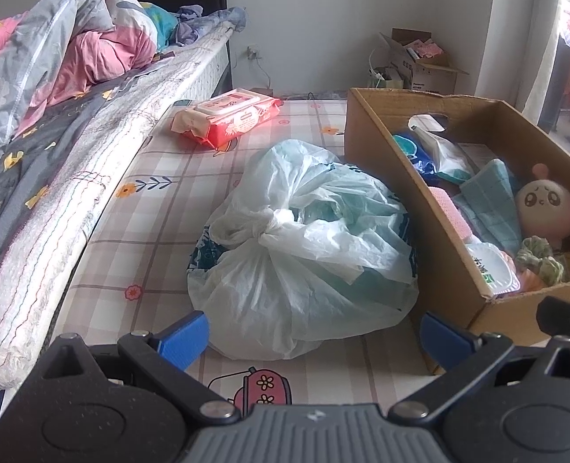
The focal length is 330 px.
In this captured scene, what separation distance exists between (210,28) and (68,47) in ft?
2.44

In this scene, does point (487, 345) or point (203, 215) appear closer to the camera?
point (487, 345)

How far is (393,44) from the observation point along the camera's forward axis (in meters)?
1.63

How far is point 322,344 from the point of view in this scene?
284 mm

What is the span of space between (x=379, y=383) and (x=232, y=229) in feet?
0.64

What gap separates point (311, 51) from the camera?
1.81m

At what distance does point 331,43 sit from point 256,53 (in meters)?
0.47

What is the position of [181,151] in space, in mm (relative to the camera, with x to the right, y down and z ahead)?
(-185, -141, 550)

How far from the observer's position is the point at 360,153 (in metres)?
0.43

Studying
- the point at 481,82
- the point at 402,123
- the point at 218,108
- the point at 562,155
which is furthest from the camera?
the point at 481,82

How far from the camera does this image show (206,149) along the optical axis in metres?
0.55

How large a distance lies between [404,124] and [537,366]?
1.604 feet

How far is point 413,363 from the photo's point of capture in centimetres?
26.2

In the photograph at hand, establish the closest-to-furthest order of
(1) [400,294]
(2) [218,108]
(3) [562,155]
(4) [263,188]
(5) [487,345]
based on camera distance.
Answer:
(5) [487,345], (1) [400,294], (4) [263,188], (3) [562,155], (2) [218,108]

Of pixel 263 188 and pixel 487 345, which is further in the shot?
pixel 263 188

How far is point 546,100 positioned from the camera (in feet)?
4.58

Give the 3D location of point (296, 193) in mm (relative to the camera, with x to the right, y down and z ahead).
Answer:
(9, -31, 274)

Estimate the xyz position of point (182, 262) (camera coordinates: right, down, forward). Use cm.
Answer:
(-11.9, 3.5, 36.4)

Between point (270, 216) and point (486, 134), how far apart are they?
474mm

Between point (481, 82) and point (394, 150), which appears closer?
point (394, 150)

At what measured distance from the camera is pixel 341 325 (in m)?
0.23

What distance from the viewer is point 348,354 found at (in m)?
0.28

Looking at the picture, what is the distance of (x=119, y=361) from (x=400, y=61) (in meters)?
2.04
